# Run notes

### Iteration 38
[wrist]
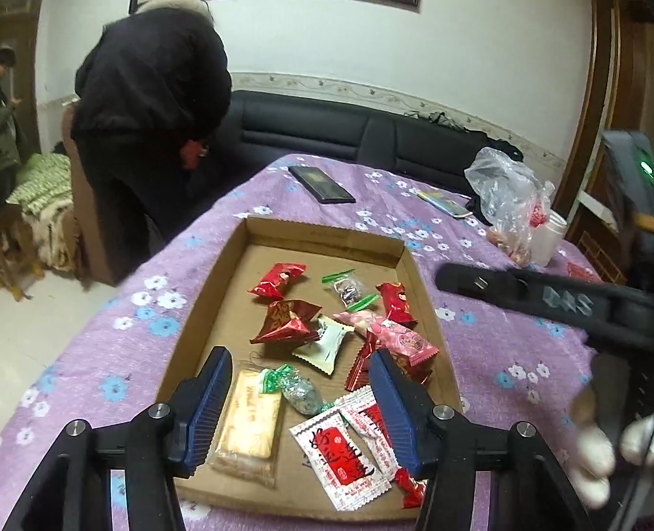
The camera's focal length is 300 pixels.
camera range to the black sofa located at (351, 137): 142.7 centimeters.
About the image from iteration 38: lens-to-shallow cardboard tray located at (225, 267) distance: 28.9 centimeters.

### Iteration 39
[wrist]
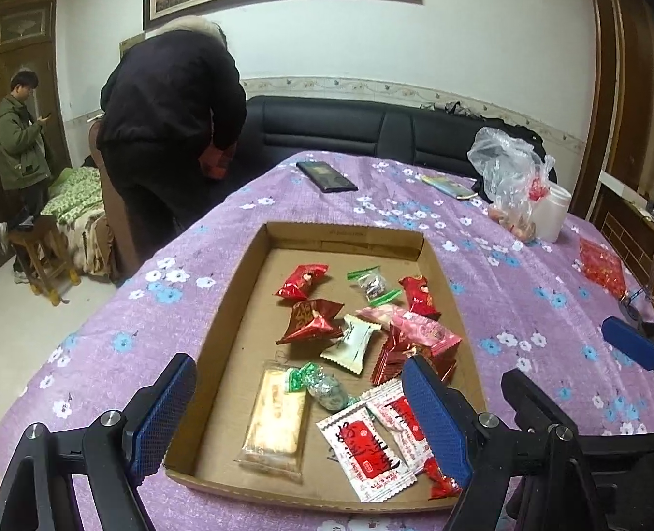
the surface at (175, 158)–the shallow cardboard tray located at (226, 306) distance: 77.7 centimeters.
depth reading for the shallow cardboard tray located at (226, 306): 24.7 centimeters.
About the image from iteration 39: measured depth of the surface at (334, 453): 17.5 centimeters.
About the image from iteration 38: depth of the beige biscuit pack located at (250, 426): 17.2 centimeters.
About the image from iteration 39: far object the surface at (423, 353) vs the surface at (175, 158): The surface at (175, 158).
